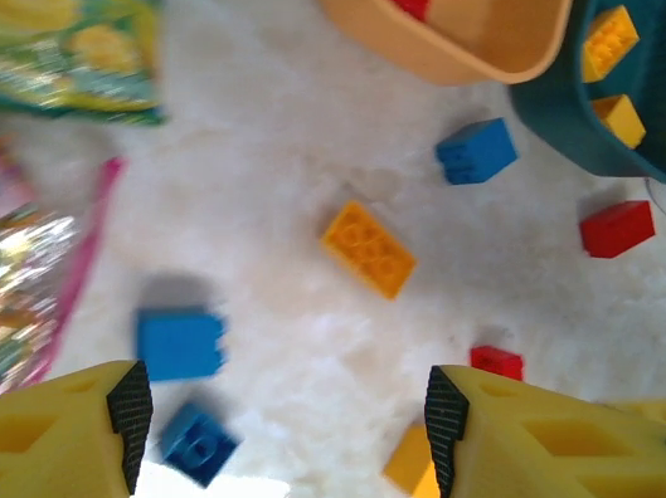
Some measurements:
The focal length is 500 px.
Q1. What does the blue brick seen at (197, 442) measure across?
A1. about 3.7 centimeters

